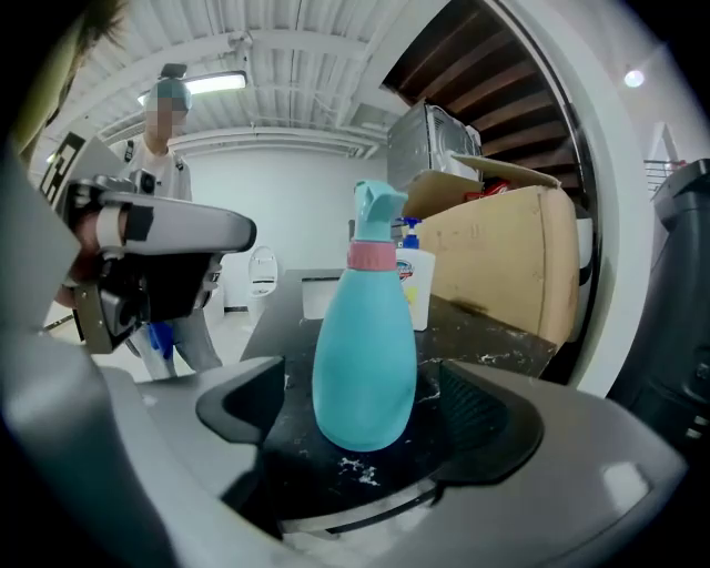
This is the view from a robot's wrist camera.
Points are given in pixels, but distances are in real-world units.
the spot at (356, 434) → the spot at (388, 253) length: 121 millimeters
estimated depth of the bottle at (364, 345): 91 millimeters
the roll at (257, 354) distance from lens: roll not found
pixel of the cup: not in this picture
